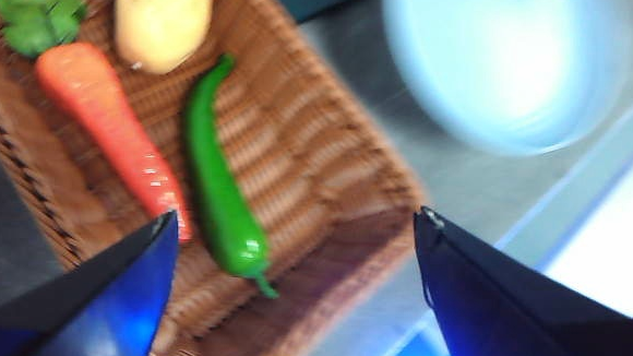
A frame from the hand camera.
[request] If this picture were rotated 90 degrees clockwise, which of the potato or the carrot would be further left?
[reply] The carrot
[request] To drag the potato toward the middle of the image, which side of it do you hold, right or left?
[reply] Right
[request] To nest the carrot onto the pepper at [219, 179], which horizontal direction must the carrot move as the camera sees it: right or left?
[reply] Right
